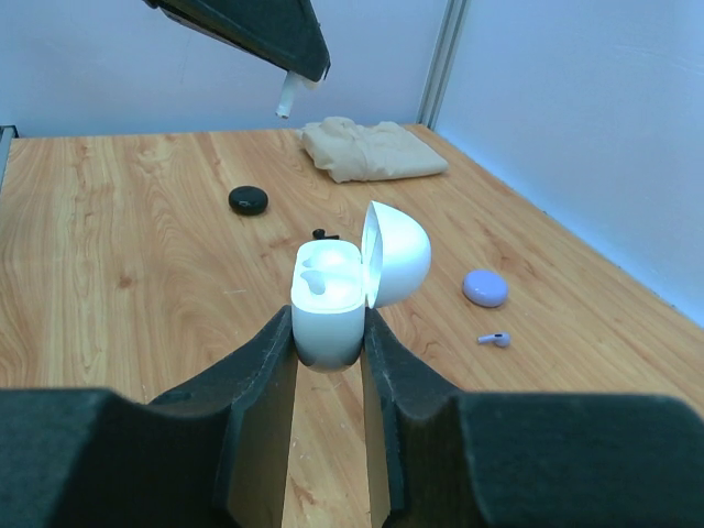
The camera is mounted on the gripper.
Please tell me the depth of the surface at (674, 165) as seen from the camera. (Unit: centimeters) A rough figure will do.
Around 53 cm

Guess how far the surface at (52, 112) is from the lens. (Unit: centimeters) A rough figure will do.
Around 62 cm

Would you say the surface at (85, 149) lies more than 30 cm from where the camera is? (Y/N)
Y

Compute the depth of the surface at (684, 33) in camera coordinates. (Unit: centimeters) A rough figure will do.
Around 49 cm

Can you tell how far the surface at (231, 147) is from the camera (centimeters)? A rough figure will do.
Around 67 cm

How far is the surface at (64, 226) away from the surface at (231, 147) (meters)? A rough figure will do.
Around 0.28 m

